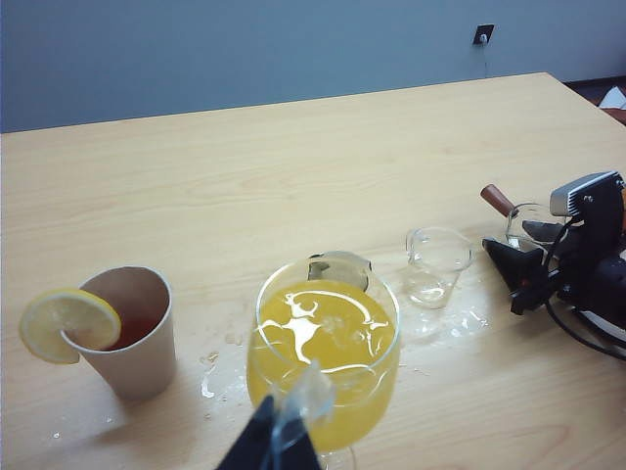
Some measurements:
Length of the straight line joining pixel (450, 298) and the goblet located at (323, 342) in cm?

29.2 centimeters.

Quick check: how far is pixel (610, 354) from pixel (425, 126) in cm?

41.4 centimeters.

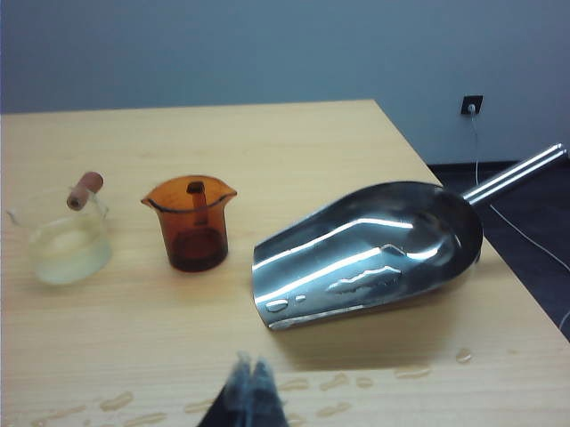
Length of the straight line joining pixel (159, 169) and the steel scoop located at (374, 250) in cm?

29.2 centimeters.

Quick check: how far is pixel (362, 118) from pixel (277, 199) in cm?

26.8 centimeters.

